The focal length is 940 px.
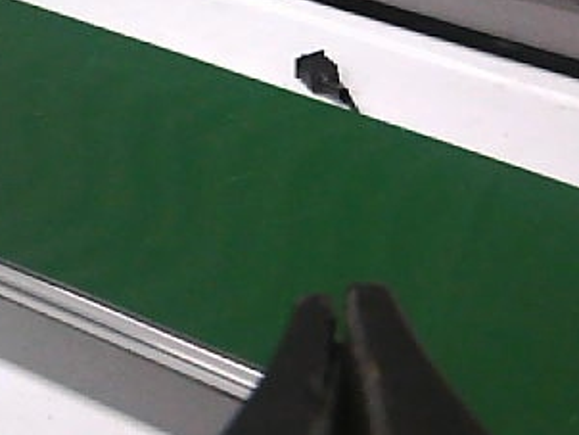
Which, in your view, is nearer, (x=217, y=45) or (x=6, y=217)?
(x=6, y=217)

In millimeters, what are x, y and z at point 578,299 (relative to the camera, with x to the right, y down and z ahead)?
(114, 32, 376)

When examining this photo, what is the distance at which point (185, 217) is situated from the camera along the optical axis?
40.0cm

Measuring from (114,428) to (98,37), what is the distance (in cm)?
19.4

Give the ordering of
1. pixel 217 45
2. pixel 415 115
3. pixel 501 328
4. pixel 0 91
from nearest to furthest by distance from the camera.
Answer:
pixel 501 328 < pixel 0 91 < pixel 415 115 < pixel 217 45

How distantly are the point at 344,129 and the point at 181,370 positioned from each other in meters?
0.14

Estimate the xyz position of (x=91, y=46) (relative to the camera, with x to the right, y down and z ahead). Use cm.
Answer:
(-10.1, -8.7, 47.8)

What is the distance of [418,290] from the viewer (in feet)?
1.24

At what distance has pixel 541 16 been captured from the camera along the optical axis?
22.26 inches

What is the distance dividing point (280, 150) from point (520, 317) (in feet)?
0.43

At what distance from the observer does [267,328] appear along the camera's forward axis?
36.3 centimetres

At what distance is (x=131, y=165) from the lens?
42.0cm

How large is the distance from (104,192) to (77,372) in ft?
0.26

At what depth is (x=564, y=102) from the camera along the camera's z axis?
1.851 ft

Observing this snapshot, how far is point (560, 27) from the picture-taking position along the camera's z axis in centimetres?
56.6

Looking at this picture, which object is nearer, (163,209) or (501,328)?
(501,328)

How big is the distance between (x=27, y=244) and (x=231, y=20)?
0.899 feet

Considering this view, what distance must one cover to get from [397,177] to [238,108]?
8.5 centimetres

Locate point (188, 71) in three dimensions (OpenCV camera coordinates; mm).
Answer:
(-50, -72, 464)

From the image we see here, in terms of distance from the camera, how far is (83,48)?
0.48 metres

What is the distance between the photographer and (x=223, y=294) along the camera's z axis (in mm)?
373

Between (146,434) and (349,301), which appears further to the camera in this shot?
(146,434)

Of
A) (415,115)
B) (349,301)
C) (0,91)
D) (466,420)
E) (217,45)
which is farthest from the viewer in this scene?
(217,45)
